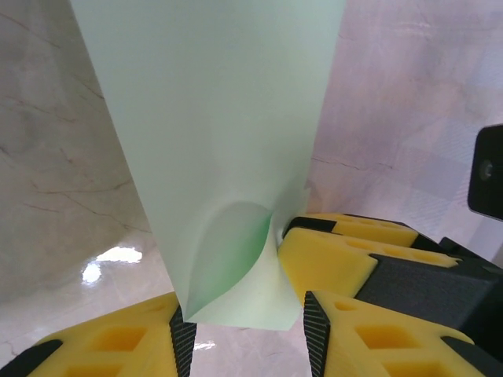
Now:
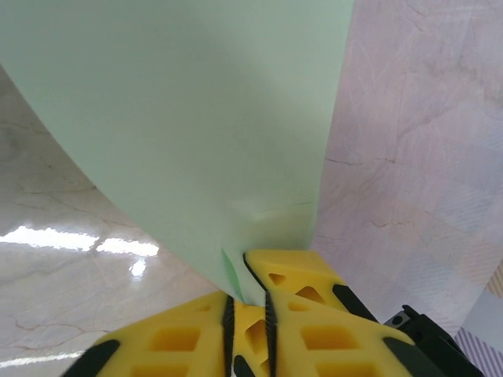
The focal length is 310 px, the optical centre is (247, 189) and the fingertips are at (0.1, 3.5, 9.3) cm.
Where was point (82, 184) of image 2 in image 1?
[105, 183]
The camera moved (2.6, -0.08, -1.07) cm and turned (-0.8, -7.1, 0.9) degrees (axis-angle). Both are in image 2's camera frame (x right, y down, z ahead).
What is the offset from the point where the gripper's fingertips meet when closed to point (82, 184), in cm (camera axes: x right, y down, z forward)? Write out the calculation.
Match in image 1: (105, 183)
Lens distortion: small
Without the rotation = (105, 183) rotated by (0.8, 7.1, -0.9) degrees = (149, 181)
Disparity in x = 149 - 82 = 67 px
Pixels from centre = 149 - 247 = -98 px
Depth = (focal length · move right - pixels from centre · move ahead) / disparity = (310 · 2.6 - (-98) · (-1.07)) / 67 = (806 - 104.86) / 67 = 701.14 / 67 = 10.5 cm
Right of the camera = (x - centre x) · depth / focal length = (82 - 247) · 10.5 / 310 = -5.6 cm
Down from the camera = (y - centre y) · depth / focal length = (184 - 189) · 10.5 / 310 = -0.2 cm
From the fingertips = (right, down, depth) - fingertips = (-5.6, -0.2, 10.5) - (0.1, 3.5, 9.3) = (-5.7, -3.7, 1.2) cm
Between the fingers? no
